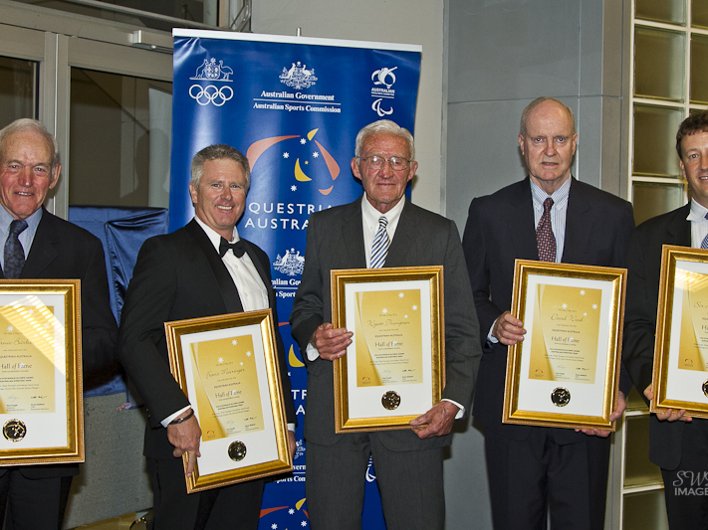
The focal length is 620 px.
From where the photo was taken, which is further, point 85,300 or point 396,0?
point 396,0

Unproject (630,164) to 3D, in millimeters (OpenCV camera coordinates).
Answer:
(1892, -687, 4188)

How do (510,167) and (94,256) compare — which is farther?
(510,167)

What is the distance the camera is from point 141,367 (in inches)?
94.6

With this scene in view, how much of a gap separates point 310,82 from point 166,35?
4.20ft

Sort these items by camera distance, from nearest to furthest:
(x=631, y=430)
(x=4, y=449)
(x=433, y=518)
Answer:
1. (x=4, y=449)
2. (x=433, y=518)
3. (x=631, y=430)

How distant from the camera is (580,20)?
4.16 meters

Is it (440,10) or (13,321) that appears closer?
(13,321)

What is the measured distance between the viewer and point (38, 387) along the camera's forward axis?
2.30m

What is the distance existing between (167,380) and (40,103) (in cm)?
266

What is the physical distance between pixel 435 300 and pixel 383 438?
0.64m

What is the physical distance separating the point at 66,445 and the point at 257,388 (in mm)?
720

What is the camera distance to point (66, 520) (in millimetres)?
4115

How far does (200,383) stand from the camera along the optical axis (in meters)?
2.44

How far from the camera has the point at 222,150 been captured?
2.79 m

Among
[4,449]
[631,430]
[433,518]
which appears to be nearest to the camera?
[4,449]

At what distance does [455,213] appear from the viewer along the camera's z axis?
4767 millimetres

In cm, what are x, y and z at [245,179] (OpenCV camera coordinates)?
(-49, -39, 282)

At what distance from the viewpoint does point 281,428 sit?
258cm

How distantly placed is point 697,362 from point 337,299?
59.0 inches

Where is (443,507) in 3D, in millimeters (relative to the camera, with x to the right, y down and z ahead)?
(399, 1080, 2745)

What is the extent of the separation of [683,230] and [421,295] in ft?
4.02

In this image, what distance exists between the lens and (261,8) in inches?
184
